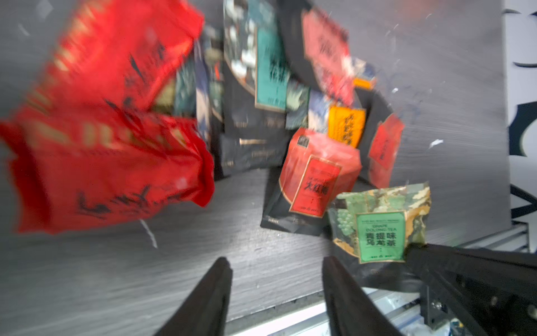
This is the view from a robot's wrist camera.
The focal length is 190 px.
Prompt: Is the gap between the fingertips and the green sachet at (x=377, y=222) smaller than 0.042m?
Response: No.

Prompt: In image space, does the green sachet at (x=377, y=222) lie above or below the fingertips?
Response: Above.

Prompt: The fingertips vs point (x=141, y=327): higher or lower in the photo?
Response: Higher.

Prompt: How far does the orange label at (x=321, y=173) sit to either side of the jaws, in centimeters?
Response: 4.3cm right.

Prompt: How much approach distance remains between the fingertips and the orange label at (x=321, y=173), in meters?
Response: 0.079m.

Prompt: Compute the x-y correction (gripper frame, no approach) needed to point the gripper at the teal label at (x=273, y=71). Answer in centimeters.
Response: 0.1cm right; 8.2cm up.

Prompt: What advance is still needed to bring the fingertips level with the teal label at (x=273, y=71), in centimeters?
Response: 8.1cm.

